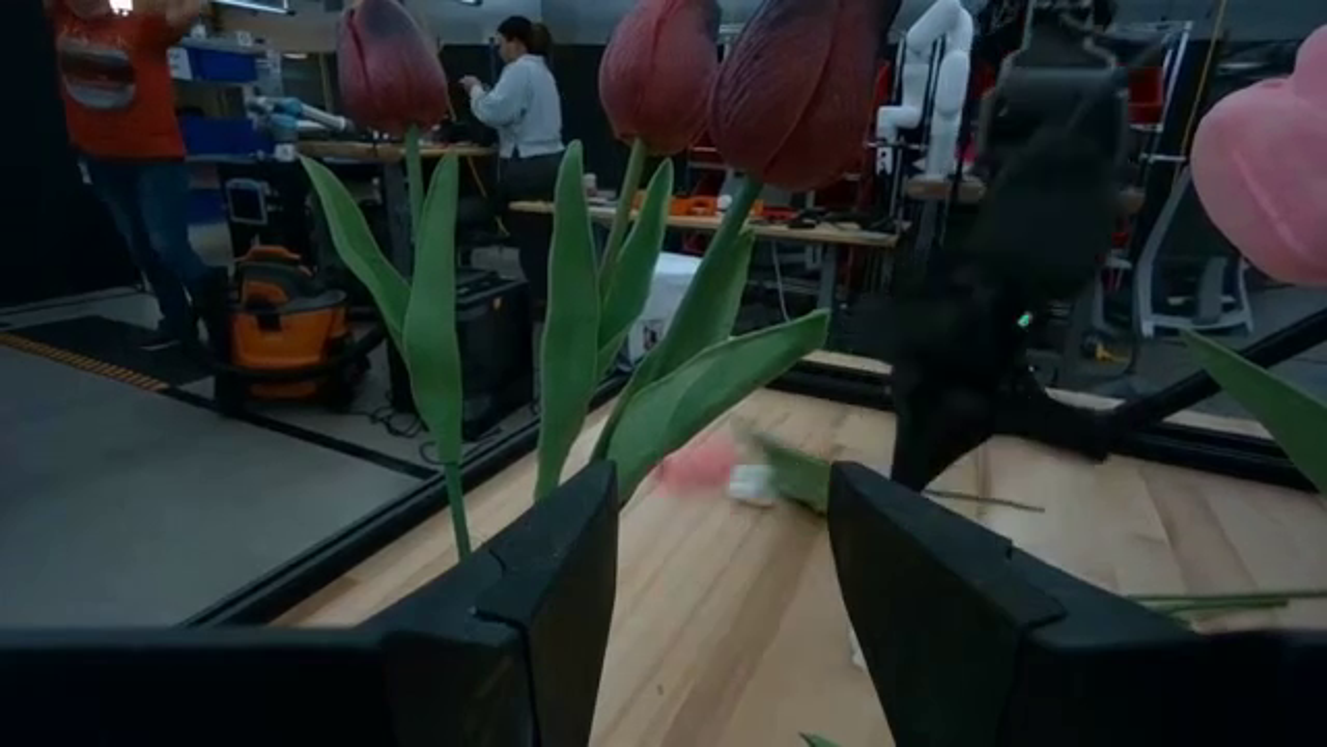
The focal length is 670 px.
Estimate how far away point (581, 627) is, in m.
0.080
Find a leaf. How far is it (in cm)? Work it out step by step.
Pixel: (569, 376)
Edge pixels: (547, 320), (599, 322)
Apparent size = sqrt((599 - 547)**2 + (322 - 320)**2) = 52 px
Actual size ~ 1.4 cm
Depth = focal length * actual size / apparent size = 670 * 1.4 / 52 = 18.0 cm
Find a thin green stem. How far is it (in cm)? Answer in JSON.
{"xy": [411, 135], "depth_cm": 22.7}
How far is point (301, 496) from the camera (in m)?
2.037
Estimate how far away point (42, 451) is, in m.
2.209
